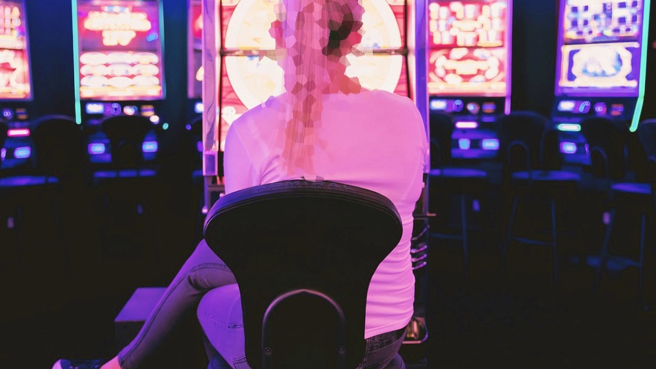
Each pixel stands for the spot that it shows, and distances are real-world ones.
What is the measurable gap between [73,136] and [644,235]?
9.96 feet

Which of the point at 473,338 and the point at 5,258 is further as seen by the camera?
the point at 5,258

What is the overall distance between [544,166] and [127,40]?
2.91 metres

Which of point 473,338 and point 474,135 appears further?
point 474,135

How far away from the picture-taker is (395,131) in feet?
3.70

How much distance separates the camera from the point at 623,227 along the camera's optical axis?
3.95 m

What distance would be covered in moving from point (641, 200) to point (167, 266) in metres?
2.51

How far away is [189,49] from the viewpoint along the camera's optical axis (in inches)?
195

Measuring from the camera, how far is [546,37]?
498 cm

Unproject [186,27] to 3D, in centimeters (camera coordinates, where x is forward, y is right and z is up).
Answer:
(551, -116, 128)

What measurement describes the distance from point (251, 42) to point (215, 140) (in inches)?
12.6

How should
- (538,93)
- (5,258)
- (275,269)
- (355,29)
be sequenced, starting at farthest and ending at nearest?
(538,93) > (5,258) > (355,29) > (275,269)

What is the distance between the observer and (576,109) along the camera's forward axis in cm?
419

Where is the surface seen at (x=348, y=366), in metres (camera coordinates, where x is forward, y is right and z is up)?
(1.08, 0.03, -0.29)

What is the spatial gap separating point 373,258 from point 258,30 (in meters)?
1.09

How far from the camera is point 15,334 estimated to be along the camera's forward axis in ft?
9.31

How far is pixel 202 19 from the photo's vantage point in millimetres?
1853

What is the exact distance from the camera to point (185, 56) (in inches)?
218

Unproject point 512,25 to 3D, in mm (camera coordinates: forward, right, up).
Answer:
(4986, 1353, 1167)

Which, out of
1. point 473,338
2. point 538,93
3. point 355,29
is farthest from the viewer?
point 538,93

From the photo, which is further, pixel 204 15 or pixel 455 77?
pixel 455 77

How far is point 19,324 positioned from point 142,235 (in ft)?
5.52

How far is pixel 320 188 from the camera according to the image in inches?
36.6
